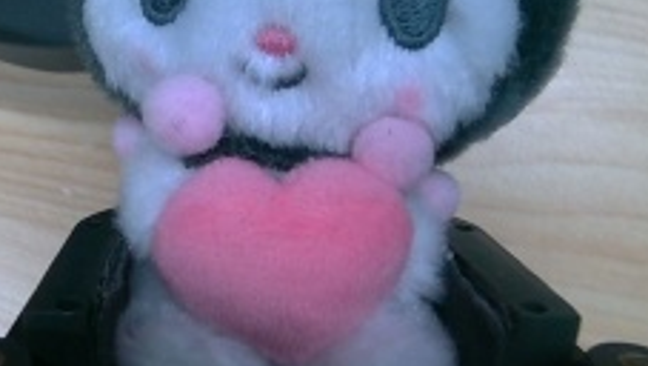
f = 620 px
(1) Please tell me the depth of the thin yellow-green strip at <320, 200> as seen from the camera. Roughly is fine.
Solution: I don't see the thin yellow-green strip anywhere in the frame.
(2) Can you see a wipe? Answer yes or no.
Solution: no
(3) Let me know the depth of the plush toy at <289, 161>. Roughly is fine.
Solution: 7 centimetres
